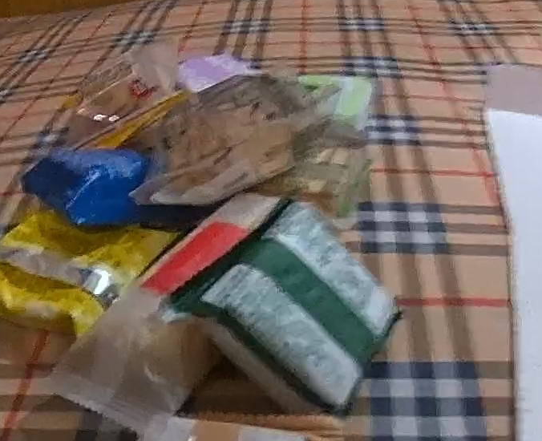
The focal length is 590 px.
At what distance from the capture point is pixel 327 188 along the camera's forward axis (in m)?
0.272

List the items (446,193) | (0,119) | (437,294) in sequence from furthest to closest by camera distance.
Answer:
(0,119)
(446,193)
(437,294)

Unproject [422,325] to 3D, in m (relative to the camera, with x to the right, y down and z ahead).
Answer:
(0.058, 0.039, 0.228)

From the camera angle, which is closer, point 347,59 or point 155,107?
point 155,107

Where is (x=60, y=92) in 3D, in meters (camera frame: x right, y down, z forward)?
(-0.161, -0.107, 0.455)

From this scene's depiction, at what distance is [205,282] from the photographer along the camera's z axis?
19.1cm

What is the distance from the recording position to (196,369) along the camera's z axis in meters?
0.196

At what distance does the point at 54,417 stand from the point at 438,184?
8.33 inches

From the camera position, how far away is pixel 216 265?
0.650ft

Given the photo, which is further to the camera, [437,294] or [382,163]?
[382,163]

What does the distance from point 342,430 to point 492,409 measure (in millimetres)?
53

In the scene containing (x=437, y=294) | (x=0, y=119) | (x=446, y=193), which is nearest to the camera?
(x=437, y=294)

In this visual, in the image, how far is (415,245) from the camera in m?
0.266

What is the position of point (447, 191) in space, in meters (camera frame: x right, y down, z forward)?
(0.088, -0.017, 0.298)

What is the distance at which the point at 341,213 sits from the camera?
0.893 feet

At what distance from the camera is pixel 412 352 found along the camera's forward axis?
217 millimetres

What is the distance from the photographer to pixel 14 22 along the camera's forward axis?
69.7 cm

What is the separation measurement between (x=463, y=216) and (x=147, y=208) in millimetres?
145

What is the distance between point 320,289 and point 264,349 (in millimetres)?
29

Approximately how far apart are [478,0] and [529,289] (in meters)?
0.442

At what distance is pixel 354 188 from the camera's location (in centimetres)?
28.8

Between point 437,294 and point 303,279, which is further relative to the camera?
point 437,294

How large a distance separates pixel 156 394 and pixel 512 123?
277 mm
